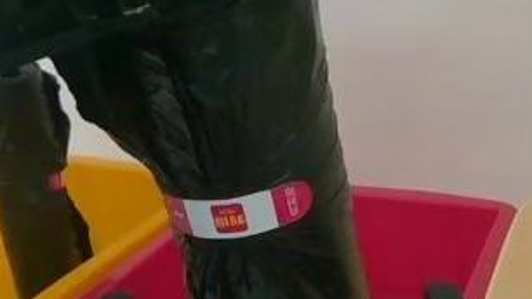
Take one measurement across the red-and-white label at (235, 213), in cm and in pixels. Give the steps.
Real span ≈ 3.3 cm
Edge pixels: (173, 221), (309, 204)
Span in the image = √((309 − 173)² + (221 − 204)²) = 137 px
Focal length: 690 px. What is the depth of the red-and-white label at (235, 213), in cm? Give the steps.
Depth = focal length × real span / span in the image = 690 × 3.3 / 137 = 16.6 cm
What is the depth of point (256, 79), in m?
0.144
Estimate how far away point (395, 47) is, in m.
0.472
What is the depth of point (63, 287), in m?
0.338
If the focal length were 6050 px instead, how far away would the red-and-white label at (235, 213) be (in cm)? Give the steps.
Depth = focal length × real span / span in the image = 6050 × 3.3 / 137 = 145.7 cm
